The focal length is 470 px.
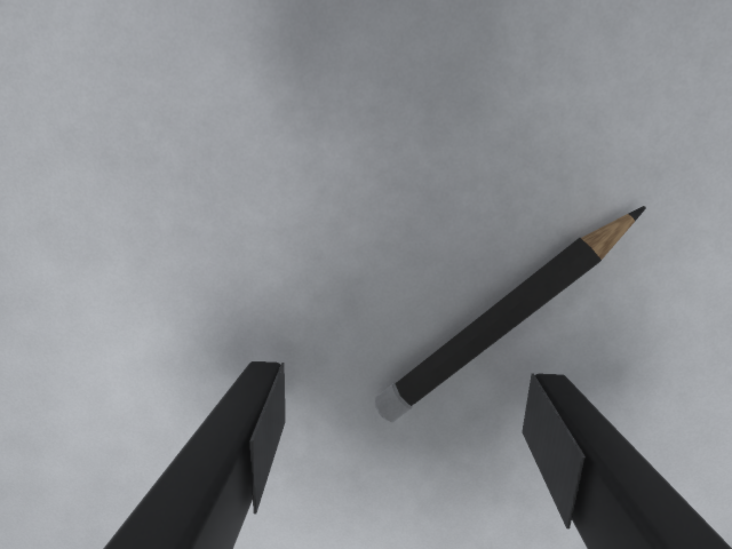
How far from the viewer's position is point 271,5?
0.359ft

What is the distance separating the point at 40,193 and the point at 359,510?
13.5 cm

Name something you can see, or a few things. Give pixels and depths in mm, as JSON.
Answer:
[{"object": "pencil", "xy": [502, 317], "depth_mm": 122}]

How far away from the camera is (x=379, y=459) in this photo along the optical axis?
148mm

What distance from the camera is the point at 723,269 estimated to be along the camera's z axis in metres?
0.12

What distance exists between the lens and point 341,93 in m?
0.12

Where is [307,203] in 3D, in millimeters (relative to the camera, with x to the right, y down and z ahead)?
(-16, -19, 123)

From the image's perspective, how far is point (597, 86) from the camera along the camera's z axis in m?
0.11

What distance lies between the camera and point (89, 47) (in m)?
0.11

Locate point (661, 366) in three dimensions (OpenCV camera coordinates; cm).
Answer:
(8.4, 2.6, 13.3)

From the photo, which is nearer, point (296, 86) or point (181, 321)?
point (296, 86)

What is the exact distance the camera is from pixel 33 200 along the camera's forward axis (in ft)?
0.42

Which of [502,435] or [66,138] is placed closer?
[66,138]

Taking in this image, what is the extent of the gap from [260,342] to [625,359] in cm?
10.5

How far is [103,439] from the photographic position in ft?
0.50

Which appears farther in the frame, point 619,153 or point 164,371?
point 164,371

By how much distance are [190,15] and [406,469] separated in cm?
14.0

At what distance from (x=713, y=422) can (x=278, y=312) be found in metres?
0.13
